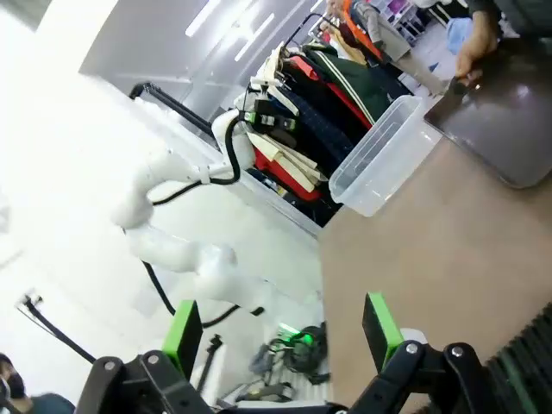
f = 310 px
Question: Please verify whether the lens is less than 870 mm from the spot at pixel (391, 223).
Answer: Yes

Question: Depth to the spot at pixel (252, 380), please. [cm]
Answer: About 98.7 cm from the camera.

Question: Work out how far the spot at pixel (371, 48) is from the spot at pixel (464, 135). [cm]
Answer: About 279.1 cm, straight-line.

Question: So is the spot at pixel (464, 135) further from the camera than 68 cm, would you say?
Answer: No

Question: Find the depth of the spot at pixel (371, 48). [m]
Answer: About 2.774 m.

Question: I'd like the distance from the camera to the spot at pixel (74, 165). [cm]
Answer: It's 197.2 cm away.

